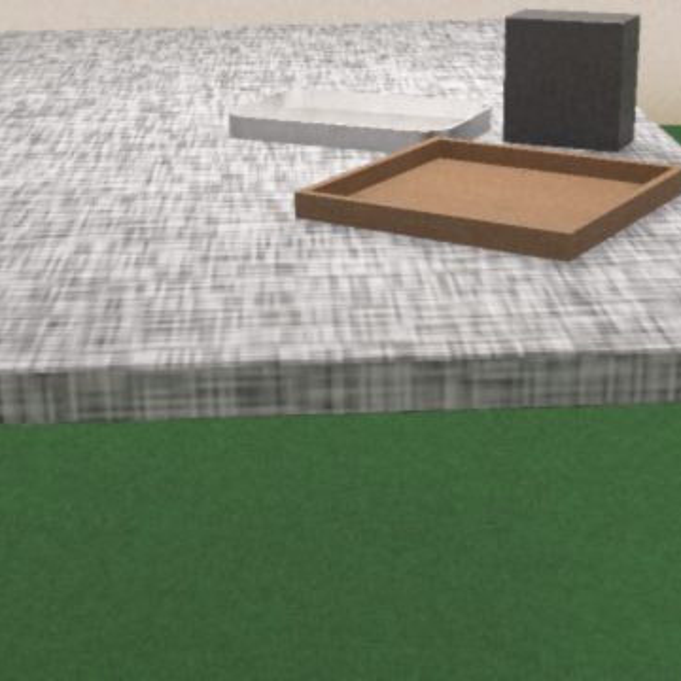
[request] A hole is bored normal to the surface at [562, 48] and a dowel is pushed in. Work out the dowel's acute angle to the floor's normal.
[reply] 90 deg
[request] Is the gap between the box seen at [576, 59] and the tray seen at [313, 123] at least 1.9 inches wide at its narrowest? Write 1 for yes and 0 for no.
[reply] 0
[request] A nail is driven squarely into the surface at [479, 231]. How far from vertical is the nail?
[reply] 89 deg
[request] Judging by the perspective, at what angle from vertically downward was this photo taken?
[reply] 70 deg
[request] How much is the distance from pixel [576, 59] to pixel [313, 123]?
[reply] 8.0 inches
